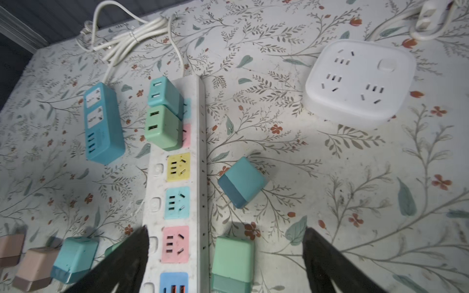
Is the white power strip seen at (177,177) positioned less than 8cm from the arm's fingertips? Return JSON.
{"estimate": false}
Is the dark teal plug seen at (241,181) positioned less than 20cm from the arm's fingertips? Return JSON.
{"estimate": true}
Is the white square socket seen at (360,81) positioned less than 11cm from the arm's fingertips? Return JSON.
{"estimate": false}
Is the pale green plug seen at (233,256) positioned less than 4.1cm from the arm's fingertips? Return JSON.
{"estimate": false}
